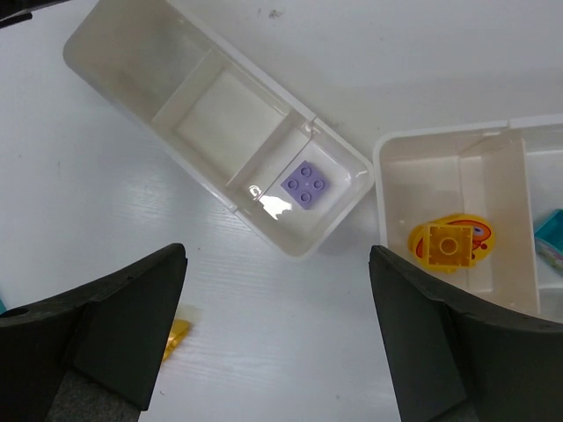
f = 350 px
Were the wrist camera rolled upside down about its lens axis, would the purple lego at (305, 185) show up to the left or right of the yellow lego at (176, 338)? Left.
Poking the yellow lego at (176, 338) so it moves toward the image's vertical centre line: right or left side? Left.
